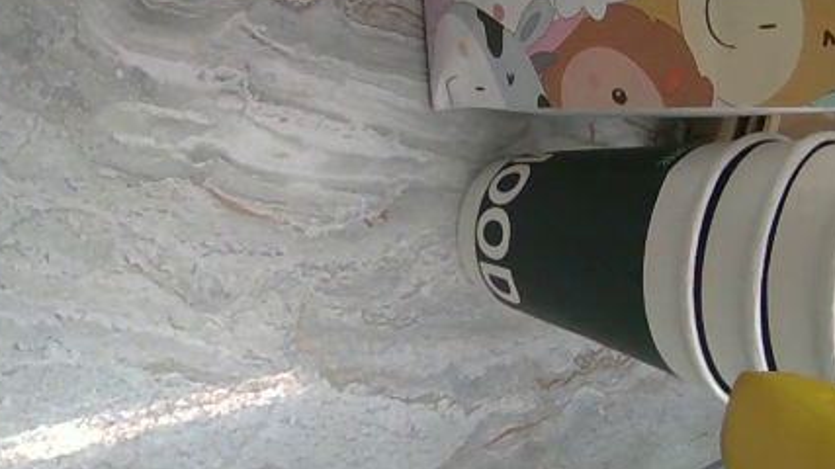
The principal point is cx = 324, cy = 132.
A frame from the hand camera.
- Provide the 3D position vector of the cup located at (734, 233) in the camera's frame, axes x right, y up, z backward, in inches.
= (4.5, -1.1, -8.3)
